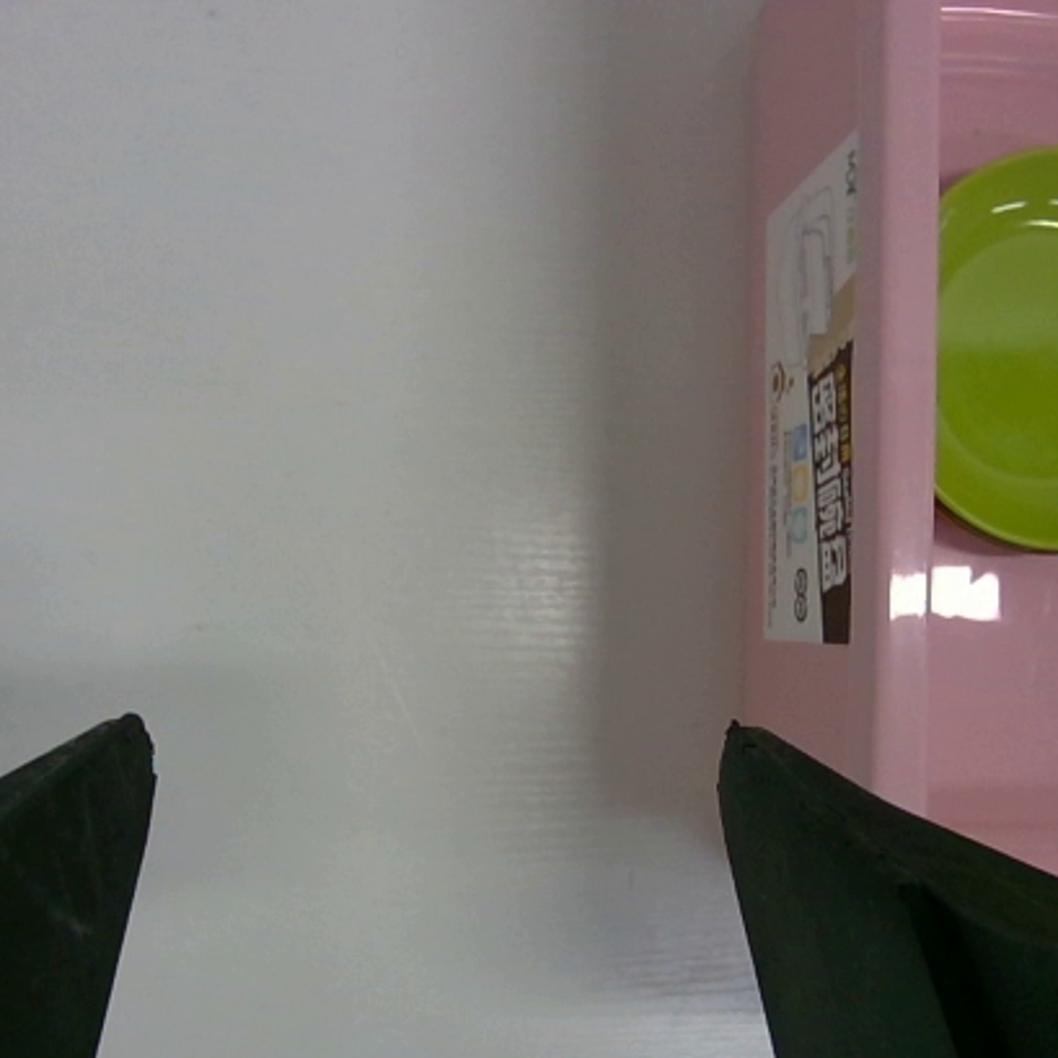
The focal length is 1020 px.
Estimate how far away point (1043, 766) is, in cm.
41.0
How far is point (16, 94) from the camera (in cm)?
34.8
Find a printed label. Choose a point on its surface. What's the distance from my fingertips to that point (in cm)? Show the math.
Where the fingertips would meet: at (439, 748), depth ≈ 14.9 cm
Printed label: at (805, 285), depth ≈ 32.7 cm
Ahead = object depth - fingertip depth = 32.7 - 14.9 = 17.8 cm
Right of the fingertips ≈ 11.0 cm
Down from the fingertips ≈ -12.7 cm
Total distance = √(ahead² + right² + down²) = √(17.8² + 11.0² + (-12.7)²) = 24.5 cm
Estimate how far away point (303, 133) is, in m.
0.363
